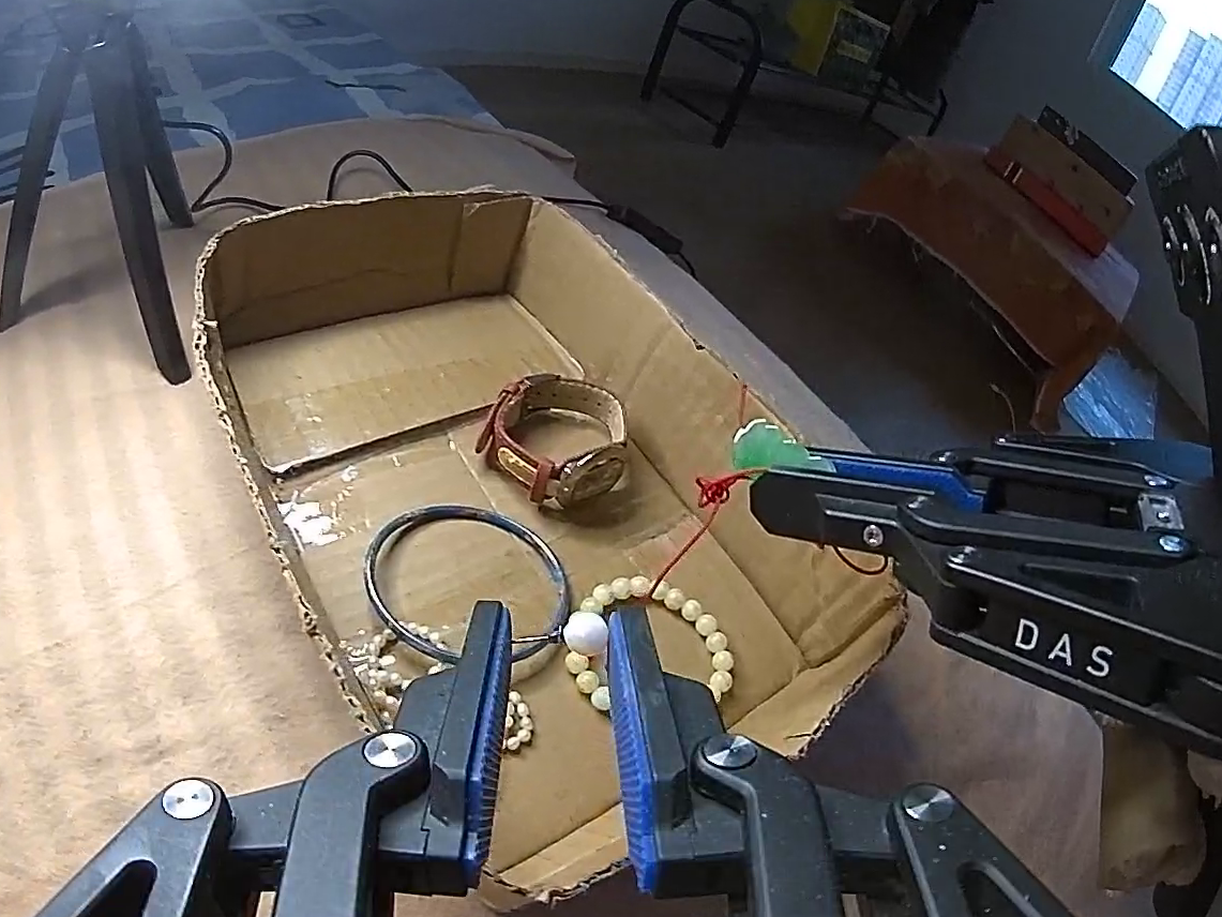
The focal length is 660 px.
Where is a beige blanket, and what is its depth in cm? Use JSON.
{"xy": [18, 517], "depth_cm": 19.3}
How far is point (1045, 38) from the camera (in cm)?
176.5
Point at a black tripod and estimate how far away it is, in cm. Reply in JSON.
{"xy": [102, 44], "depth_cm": 17.9}
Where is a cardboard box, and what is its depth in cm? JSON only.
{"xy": [358, 333], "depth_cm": 29.2}
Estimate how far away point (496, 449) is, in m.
0.256
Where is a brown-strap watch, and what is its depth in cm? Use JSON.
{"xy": [590, 474], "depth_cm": 24.8}
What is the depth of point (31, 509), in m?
0.197
